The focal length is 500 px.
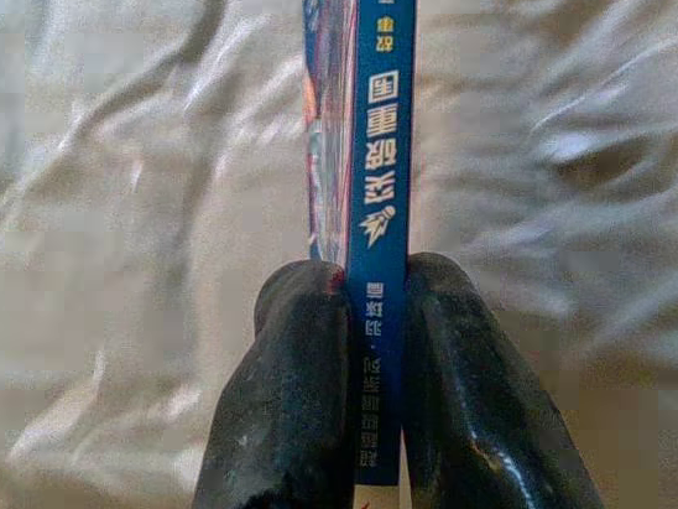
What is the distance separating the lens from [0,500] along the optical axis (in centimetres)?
27.8

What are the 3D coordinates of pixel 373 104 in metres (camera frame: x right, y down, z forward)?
(0.005, -0.024, 0.080)

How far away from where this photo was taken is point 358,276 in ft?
0.268

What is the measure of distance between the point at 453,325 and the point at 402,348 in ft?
0.046

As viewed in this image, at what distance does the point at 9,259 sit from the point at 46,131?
3.68 inches

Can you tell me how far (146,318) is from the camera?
29.5cm

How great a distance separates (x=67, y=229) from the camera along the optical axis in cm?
31.7

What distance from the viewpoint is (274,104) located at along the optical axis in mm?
337

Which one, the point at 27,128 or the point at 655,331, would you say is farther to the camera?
the point at 27,128

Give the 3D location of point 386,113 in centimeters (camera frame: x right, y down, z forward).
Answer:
(0.7, -2.3, 7.9)

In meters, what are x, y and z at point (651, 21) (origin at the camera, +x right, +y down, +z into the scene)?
(0.144, -0.107, 0.226)

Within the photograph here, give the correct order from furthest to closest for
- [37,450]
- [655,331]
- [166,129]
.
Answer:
[166,129], [37,450], [655,331]

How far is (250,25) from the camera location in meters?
0.362

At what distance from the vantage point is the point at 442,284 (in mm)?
79

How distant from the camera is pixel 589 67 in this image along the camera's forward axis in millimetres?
249

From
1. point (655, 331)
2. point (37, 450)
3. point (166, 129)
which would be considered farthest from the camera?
point (166, 129)

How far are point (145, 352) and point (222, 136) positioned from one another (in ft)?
0.480

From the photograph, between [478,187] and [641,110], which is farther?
[478,187]

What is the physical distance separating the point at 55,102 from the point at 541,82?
0.328 m

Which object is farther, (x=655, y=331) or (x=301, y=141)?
(x=301, y=141)

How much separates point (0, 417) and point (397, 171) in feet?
1.008

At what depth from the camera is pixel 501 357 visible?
0.065 meters

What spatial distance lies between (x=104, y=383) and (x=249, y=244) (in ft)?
0.374
